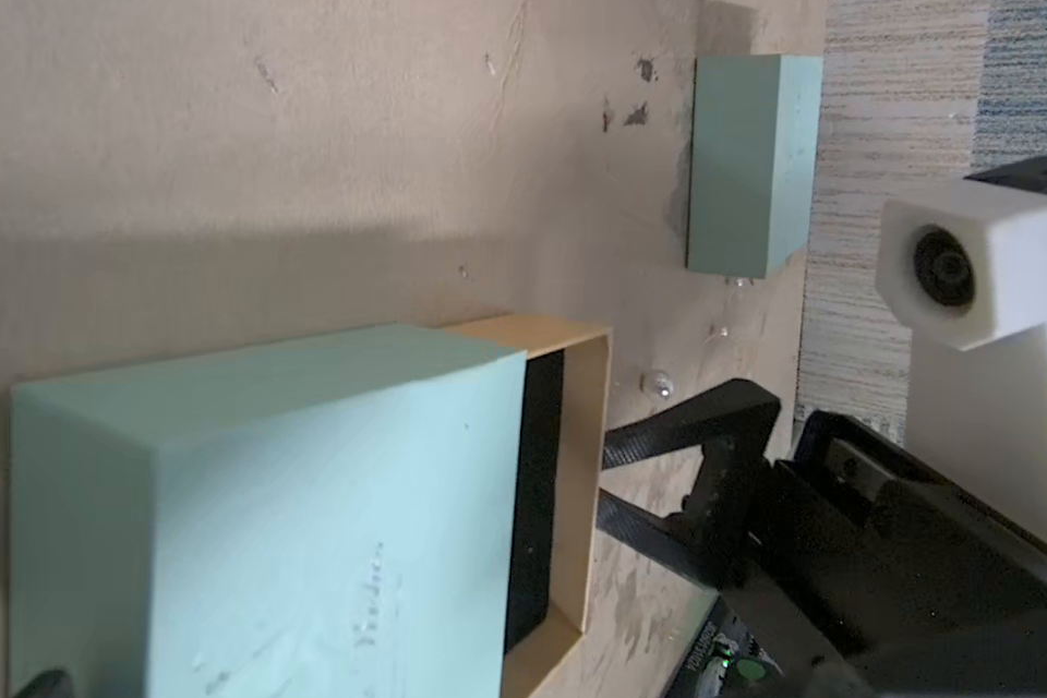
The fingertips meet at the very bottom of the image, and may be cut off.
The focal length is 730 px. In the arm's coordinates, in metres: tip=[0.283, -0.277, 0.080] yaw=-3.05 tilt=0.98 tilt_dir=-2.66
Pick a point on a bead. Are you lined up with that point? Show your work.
Bead: pixel (657, 383)
Spot straight below the gripper: (324, 633)
Offset right in the image ≈ 0.227 m
Offset up in the image ≈ -0.023 m (measured parallel to the ground, though from here the point appears above the landing spot)
Image right, in the arm's axes = (cos(yaw), sin(yaw)) = (cos(-3.05), sin(-3.05)) = (-0.996, -0.091)
Image up, in the arm's axes = (-sin(yaw), cos(yaw)) = (0.091, -0.996)
Move = offset right × image right + offset up × image up = 0.227 × (-0.996, -0.091) + (-0.023) × (0.091, -0.996) = (-0.228, 0.002) m
New position = tip + move = (0.283, -0.277) + (-0.228, 0.002) = (0.055, -0.275) m
Distance to move = √((-0.228)² + 0.002²) = 0.228 m
Lined up (within 0.02 m)? 0.228 ≥ 0.02, so no
